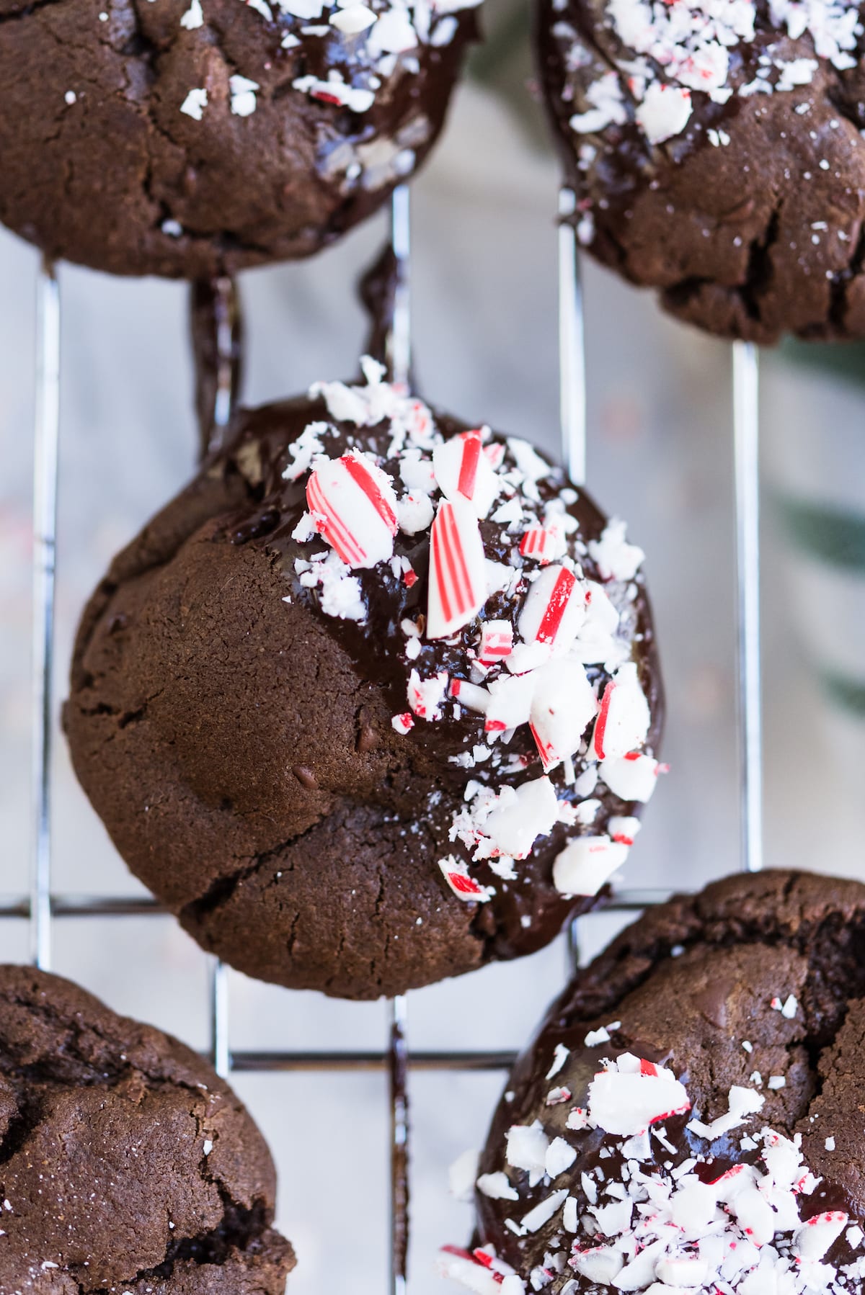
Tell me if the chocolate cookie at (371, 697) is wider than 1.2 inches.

yes

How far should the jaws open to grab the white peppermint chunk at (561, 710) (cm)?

approx. 0.6 centimeters

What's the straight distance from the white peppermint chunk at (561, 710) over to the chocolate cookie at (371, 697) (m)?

approx. 0.019 meters

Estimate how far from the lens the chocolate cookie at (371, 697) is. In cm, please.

approx. 18.6 centimeters

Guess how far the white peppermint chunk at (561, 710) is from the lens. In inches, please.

approx. 7.3 inches

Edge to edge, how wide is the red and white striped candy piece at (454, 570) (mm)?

approx. 6 millimeters

